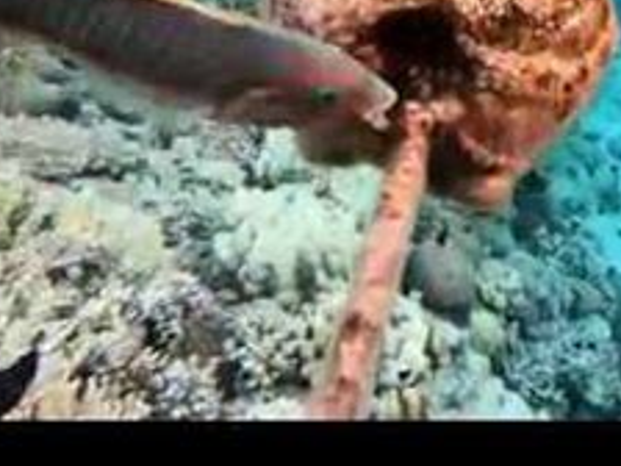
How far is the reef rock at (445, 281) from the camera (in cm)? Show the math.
Endpoints: (406, 264), (478, 296)
Physical span ~ 27.8 cm
Span in the image = sqrt((478 - 406)**2 + (296 - 264)**2) = 79 px
Focal length ~ 1230 px
Depth = focal length * physical span / span in the image = 1230 * 27.8 / 79 = 432.8 cm
